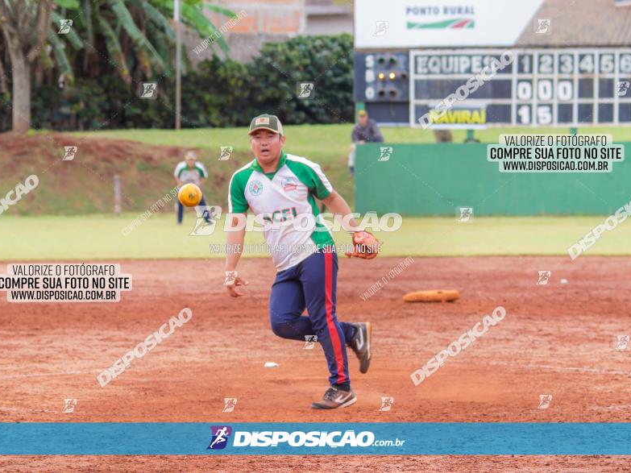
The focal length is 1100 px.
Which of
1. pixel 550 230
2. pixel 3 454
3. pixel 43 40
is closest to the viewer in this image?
pixel 3 454

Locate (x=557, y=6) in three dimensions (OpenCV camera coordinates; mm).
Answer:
(6153, -5866, 28073)

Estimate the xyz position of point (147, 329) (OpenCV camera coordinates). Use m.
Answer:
(-1.93, 1.08, 12.69)

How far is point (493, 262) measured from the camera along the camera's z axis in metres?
19.9

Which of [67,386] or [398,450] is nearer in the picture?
[398,450]

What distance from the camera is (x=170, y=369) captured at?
402 inches

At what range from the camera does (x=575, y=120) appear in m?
27.6

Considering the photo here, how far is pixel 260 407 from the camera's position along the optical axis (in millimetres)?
8254

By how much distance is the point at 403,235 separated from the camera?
25.8 meters

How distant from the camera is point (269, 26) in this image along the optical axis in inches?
2111

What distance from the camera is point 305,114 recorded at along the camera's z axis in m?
46.3

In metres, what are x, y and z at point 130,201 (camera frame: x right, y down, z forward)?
(-5.77, -1.08, 34.23)

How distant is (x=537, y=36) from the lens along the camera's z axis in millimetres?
27521

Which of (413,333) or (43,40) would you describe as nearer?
(413,333)

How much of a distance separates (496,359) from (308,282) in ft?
10.3

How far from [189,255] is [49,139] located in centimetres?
1678

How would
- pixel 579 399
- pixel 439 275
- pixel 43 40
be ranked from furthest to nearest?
pixel 43 40 → pixel 439 275 → pixel 579 399

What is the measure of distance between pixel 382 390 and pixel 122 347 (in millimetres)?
3591

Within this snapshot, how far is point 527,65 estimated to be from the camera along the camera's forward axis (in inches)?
1079

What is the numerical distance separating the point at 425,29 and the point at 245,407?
819 inches

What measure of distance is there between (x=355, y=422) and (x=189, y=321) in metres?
5.86

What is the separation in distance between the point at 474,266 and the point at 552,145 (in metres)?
8.44
